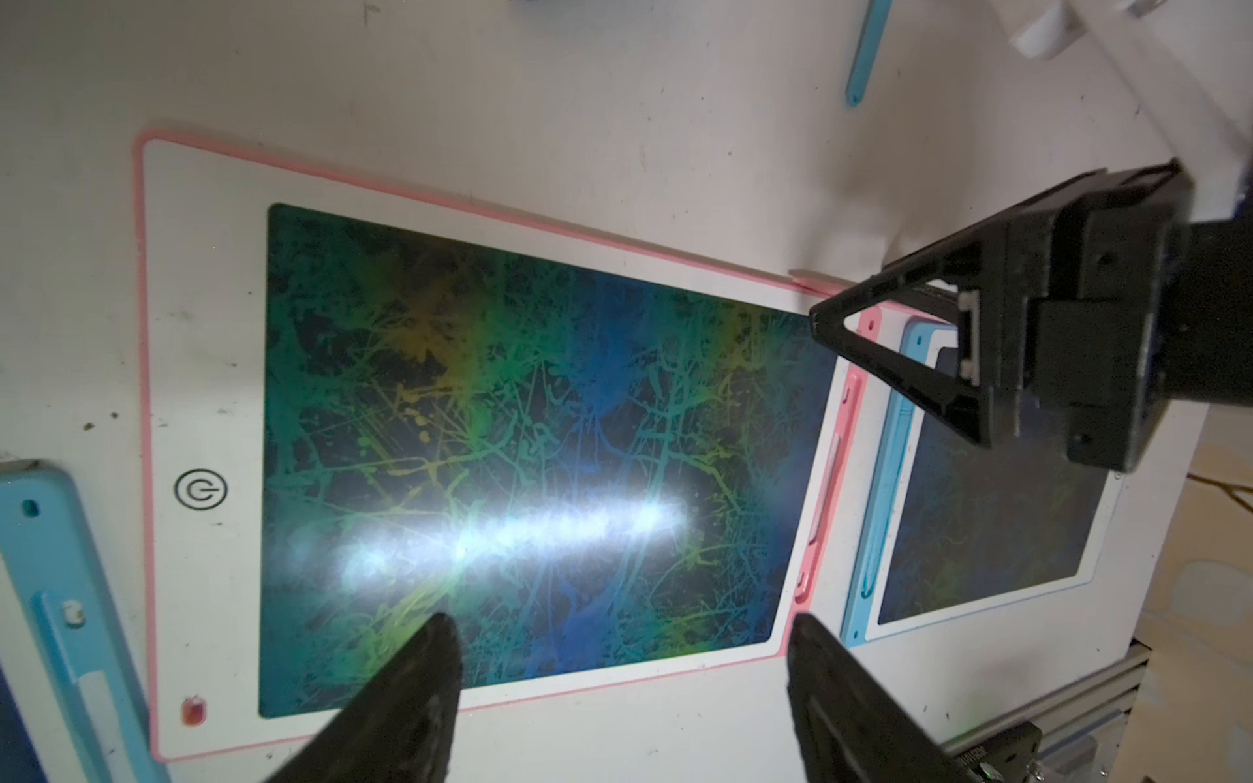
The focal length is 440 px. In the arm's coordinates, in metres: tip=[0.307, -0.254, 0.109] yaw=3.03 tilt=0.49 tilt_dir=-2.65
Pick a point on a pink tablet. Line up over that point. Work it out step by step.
Pink tablet: pixel (542, 441)
Where the gripper would land: (532, 479)
Offset right in the picture ≈ 0.005 m
Offset up in the picture ≈ 0.015 m
Picture right, in the arm's axes = (cos(yaw), sin(yaw)) = (cos(3.03), sin(3.03)) = (-0.994, 0.111)
Picture up, in the arm's axes = (-sin(yaw), cos(yaw)) = (-0.111, -0.994)
Move = offset right × picture right + offset up × picture up = 0.005 × (-0.994, 0.111) + 0.015 × (-0.111, -0.994) = (-0.007, -0.014) m
Goal = tip + move = (0.307, -0.254) + (-0.007, -0.014) = (0.300, -0.268) m
Length of the move = √((-0.007)² + (-0.014)²) = 0.016 m
Already lined up (within 0.02 m)? 0.016 < 0.02, so yes
